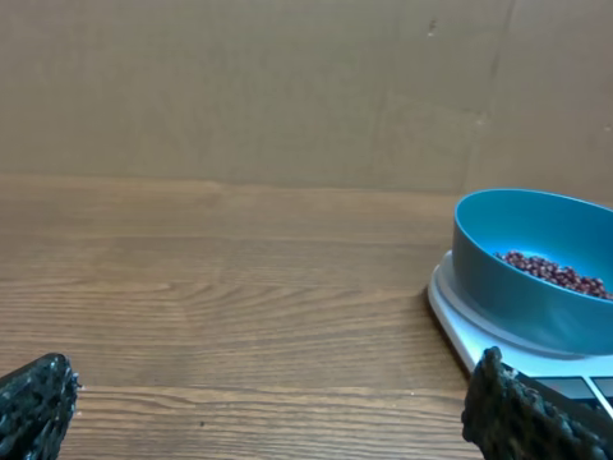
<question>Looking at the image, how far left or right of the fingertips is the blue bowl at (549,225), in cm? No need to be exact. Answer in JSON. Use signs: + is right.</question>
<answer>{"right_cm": 25}</answer>
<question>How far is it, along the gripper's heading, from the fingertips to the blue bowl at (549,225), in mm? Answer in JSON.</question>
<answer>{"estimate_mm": 278}</answer>
